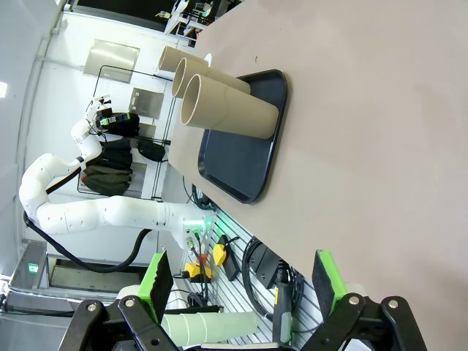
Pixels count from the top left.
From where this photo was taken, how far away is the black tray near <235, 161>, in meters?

about 0.589 m

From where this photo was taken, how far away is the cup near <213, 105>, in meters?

about 0.388 m

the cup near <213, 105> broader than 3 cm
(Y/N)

Y

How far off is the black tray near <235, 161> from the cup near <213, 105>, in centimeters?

about 21.4 cm

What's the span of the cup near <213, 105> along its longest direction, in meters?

about 0.167 m

